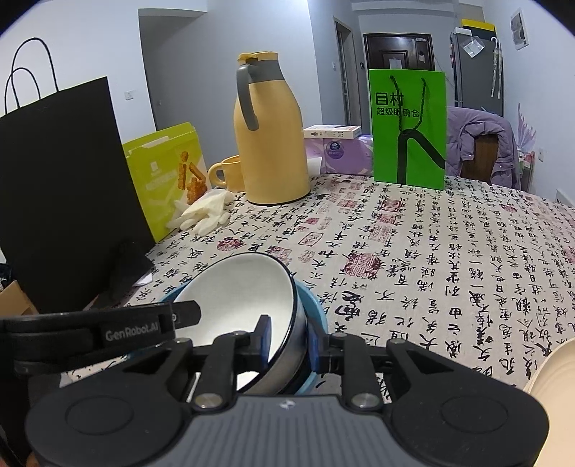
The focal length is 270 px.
Which is at a greater distance from the camera, pixel (225, 40) or the white bowl at (237, 295)?
Pixel (225, 40) sits farther back.
Does pixel (267, 38) sit beyond the 400 cm mark from the camera? True or false?
False
How much farther into the scene does pixel (295, 92) lie than pixel (238, 179)?
Roughly 188 cm.
Pixel (328, 83) nearer to the lens than pixel (509, 208)? True or false?
False
In this photo, does pixel (291, 176) lie less than 30 cm from the point the shot was taken from? True or false?
False
